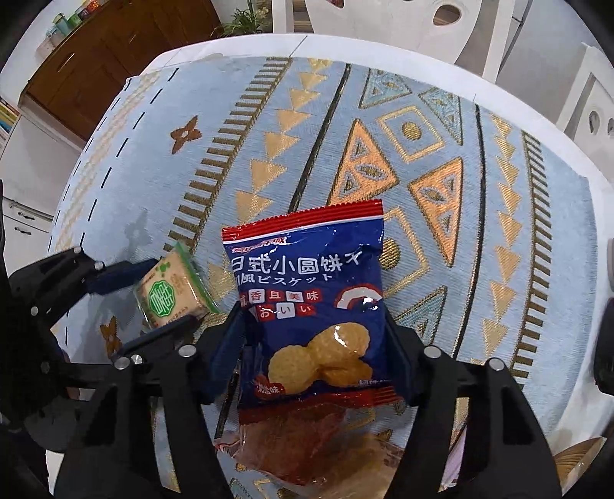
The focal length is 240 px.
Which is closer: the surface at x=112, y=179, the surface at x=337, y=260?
surface at x=337, y=260
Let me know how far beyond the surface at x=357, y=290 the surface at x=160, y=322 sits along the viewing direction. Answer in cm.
2.2
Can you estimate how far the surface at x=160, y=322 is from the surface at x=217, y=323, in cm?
3.9
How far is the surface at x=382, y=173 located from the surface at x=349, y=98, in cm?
7.7
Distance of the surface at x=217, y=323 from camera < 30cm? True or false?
True
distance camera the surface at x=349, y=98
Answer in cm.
16.7
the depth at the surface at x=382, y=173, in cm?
14.9
